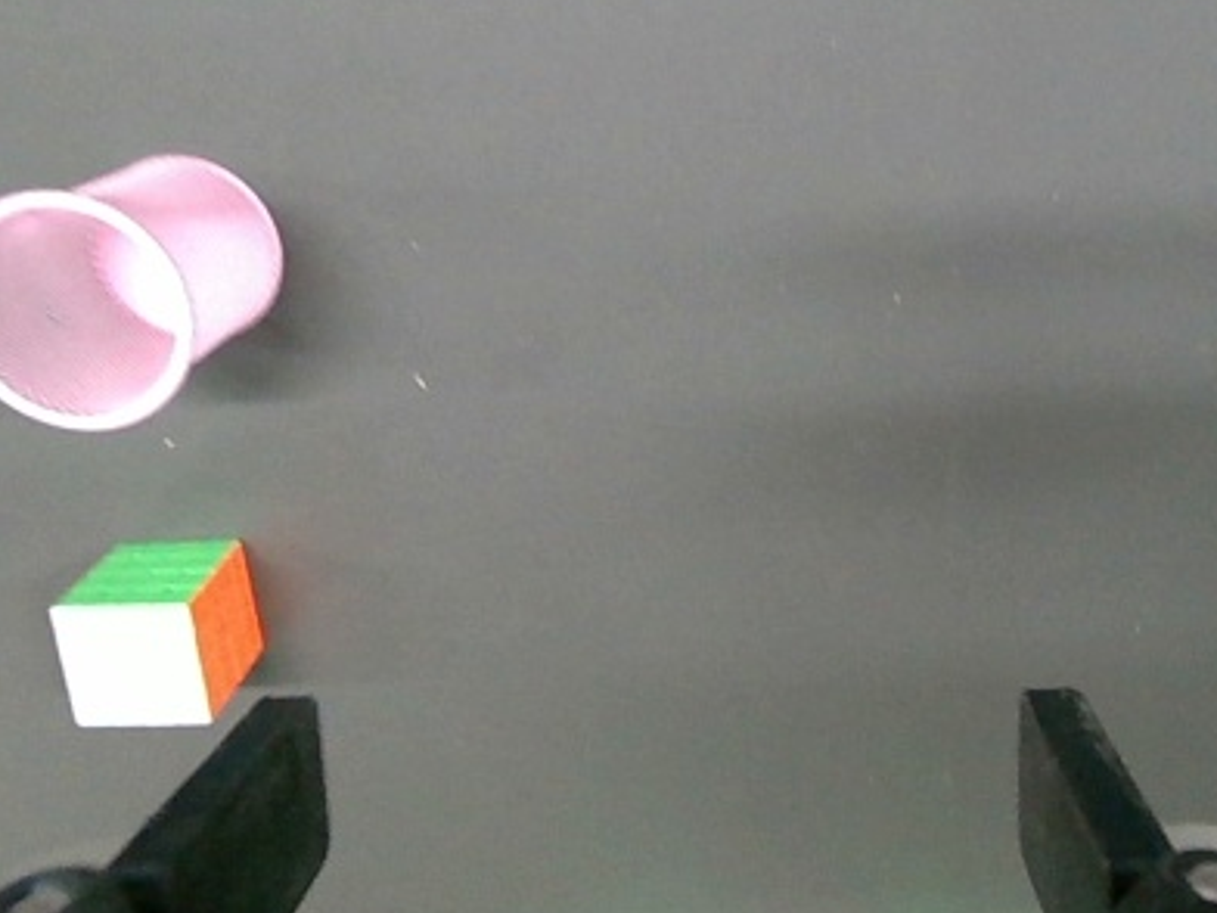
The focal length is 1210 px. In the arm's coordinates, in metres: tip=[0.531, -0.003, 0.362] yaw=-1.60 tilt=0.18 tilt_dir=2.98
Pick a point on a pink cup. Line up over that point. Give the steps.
Pink cup: pixel (104, 287)
Where the gripper would land: (746, 233)
Error right in the picture ≈ -0.277 m
Error up in the picture ≈ -0.014 m
Picture right, in the arm's axes = (cos(yaw), sin(yaw)) = (cos(-1.60), sin(-1.60)) = (-0.029, -1.000)
Picture up, in the arm's axes = (-sin(yaw), cos(yaw)) = (1.000, -0.029)
Move = error right × picture right + error up × picture up = -0.277 × (-0.029, -1.000) + (-0.014) × (1.000, -0.029) = (-0.006, 0.277) m
Target = tip + move = (0.531, -0.003) + (-0.006, 0.277) = (0.525, 0.274) m
Length of the move = √((-0.006)² + 0.277²) = 0.277 m
Lined up to begin with (within 0.02 m)? 0.277 ≥ 0.02, so no
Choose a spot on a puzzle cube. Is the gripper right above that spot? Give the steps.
Puzzle cube: pixel (156, 628)
Where the gripper would land: (746, 233)
Error right in the picture ≈ -0.258 m
Error up in the picture ≈ -0.158 m
Picture right, in the arm's axes = (cos(yaw), sin(yaw)) = (cos(-1.60), sin(-1.60)) = (-0.029, -1.000)
Picture up, in the arm's axes = (-sin(yaw), cos(yaw)) = (1.000, -0.029)
Move = error right × picture right + error up × picture up = -0.258 × (-0.029, -1.000) + (-0.158) × (1.000, -0.029) = (-0.151, 0.263) m
Target = tip + move = (0.531, -0.003) + (-0.151, 0.263) = (0.380, 0.260) m
Length of the move = √((-0.151)² + 0.263²) = 0.303 m
Lined up (within 0.02 m)? 0.303 ≥ 0.02, so no
